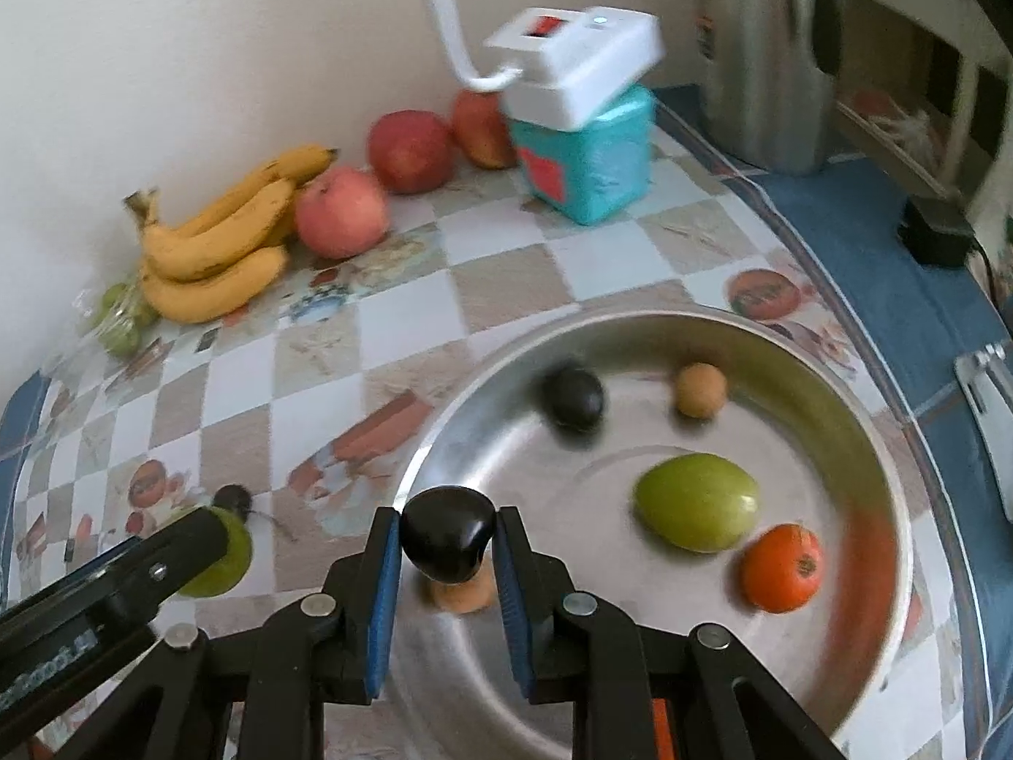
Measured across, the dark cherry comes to 0.02 meters.
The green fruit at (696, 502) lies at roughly 0.15 meters from the camera.
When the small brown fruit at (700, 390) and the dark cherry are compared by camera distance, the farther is the small brown fruit.
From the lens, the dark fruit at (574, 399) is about 0.20 meters away.
